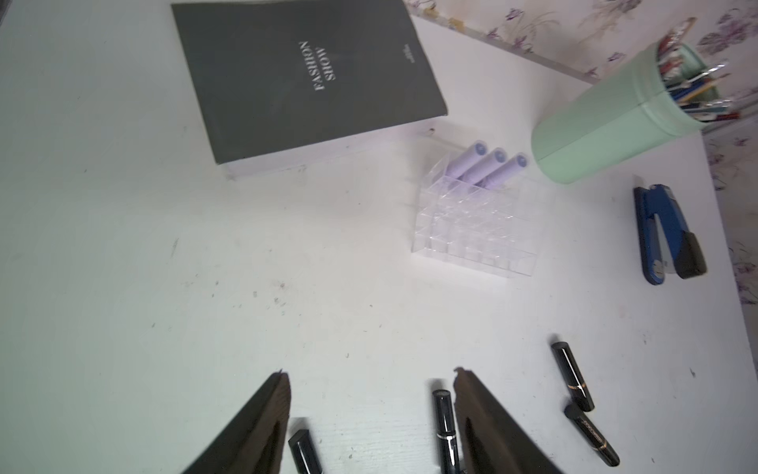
Q: If the hand keeps moving straight where it points, how far until the fingertips are level with the black lipstick tube at 561,351?
A: 18.0 cm
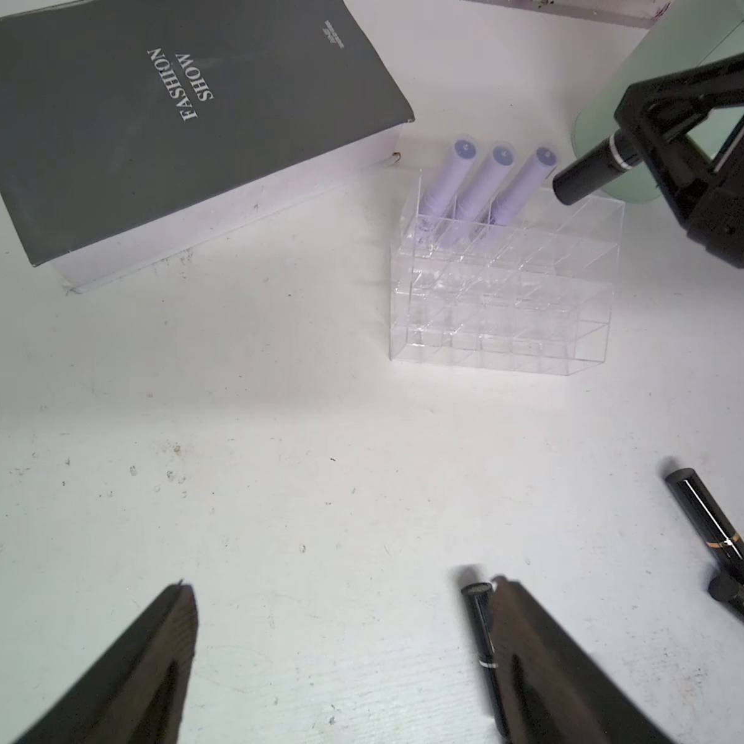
Q: If the hand keeps moving straight where it points, how far until the fingertips are level with the black lipstick tube at 690,491?
A: 16.9 cm
